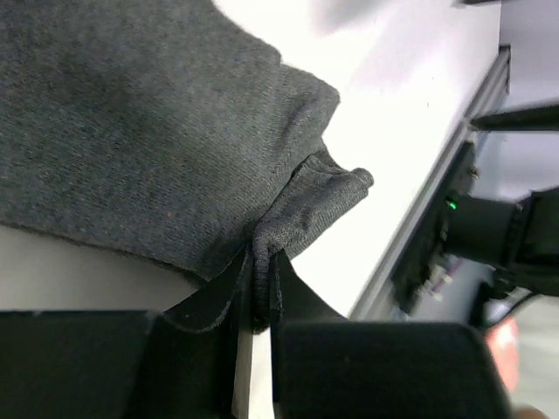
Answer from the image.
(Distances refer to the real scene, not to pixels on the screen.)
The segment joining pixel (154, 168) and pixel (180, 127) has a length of 1.6 cm.
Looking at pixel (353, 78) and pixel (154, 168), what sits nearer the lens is pixel (154, 168).
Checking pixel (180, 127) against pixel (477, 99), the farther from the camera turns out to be pixel (477, 99).
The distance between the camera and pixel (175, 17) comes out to 10.2 cm.
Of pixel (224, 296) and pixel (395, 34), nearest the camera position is pixel (224, 296).
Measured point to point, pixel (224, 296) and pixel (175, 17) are 8.3 cm apart.
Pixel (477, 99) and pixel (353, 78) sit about 29.0 cm from each other.
